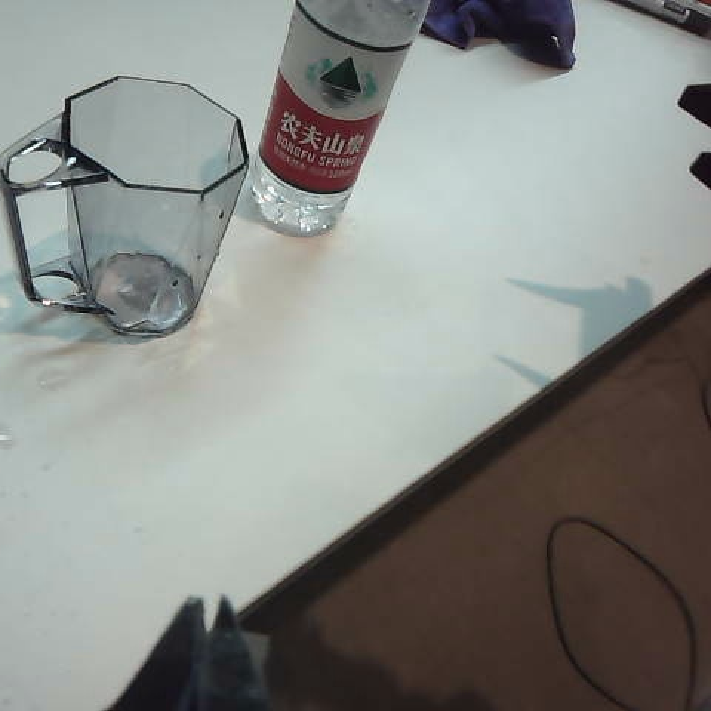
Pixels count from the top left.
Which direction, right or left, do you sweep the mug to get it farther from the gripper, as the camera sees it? Left.
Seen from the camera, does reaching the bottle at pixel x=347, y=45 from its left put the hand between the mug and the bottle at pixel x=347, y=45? Yes.
